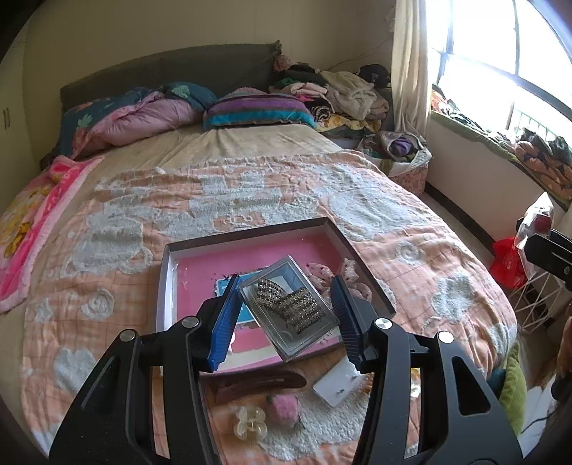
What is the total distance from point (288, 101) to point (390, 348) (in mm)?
1299

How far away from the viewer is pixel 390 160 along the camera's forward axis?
135.6 cm

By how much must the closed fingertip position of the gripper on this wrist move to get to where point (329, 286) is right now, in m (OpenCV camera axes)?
(0.063, 0.050, 0.172)

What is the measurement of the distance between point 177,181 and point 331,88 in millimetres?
1540

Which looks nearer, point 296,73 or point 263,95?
point 263,95

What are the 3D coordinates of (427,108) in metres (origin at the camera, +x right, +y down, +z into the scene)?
(1.143, -0.954, 1.309)

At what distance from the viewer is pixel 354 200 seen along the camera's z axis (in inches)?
21.61

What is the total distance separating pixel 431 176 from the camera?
5.012 feet

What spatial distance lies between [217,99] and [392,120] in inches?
54.99

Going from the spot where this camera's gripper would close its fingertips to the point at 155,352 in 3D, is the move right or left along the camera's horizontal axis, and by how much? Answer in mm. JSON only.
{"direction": "left", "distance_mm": 46}

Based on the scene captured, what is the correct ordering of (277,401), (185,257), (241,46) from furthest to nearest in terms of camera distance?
1. (241,46)
2. (185,257)
3. (277,401)

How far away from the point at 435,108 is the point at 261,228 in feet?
6.296

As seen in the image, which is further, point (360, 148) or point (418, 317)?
point (360, 148)

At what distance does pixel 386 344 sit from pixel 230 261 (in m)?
0.328

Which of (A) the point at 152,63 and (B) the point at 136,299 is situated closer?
(B) the point at 136,299

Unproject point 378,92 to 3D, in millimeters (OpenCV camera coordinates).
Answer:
(820, -1187, 1553)

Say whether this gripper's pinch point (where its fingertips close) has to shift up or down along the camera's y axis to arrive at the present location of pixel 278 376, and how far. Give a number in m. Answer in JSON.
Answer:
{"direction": "down", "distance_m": 0.131}

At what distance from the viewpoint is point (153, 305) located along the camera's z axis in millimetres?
278

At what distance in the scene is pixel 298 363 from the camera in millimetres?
237

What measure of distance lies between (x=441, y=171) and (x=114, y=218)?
6.605 feet

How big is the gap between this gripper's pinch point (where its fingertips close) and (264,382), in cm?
15.6

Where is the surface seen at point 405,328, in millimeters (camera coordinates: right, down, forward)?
(184, 154, 272)

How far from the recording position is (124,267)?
1.067ft

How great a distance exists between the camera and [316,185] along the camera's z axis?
596mm

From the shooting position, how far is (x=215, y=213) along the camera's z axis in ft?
1.535

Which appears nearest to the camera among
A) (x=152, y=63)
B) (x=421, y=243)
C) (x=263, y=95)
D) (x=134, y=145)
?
(x=421, y=243)

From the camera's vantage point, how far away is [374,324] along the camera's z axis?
0.073 metres
